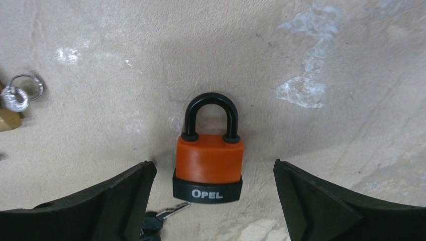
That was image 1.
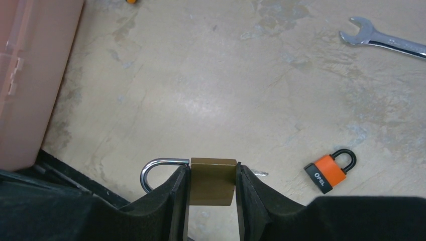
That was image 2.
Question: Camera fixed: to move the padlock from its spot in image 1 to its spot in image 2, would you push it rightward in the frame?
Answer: yes

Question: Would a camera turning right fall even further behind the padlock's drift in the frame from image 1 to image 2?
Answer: no

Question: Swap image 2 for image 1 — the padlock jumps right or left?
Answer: left

